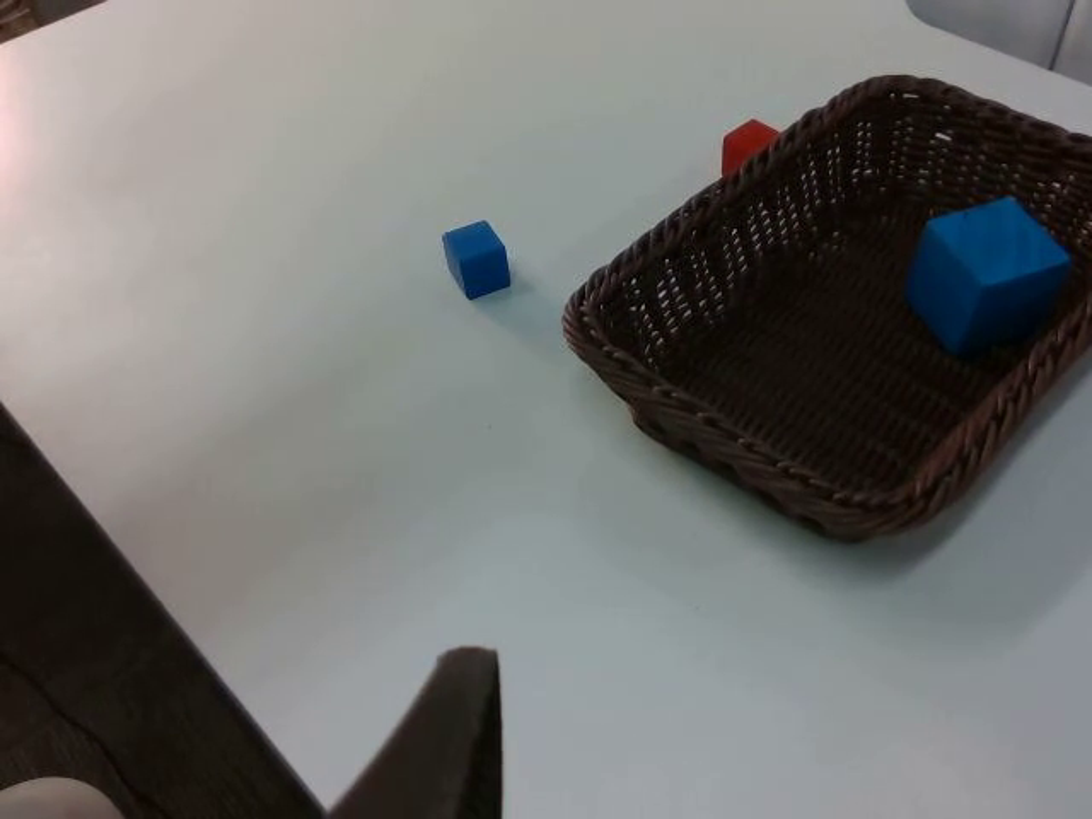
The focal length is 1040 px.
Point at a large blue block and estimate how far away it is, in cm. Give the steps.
Pixel: (987, 272)
Endpoints: (933, 221), (1033, 330)
Size in pixels = √((1033 - 933)² + (330 - 221)²) = 148 px
Physical size ≈ 7.3 cm
Distance = focal length · physical size / size in pixels = 1040 · 7.3 / 148 = 51.3 cm
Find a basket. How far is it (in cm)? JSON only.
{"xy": [753, 328], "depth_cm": 54.3}
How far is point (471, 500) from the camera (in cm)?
49.3
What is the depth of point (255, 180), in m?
0.681
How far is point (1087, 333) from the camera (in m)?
0.469
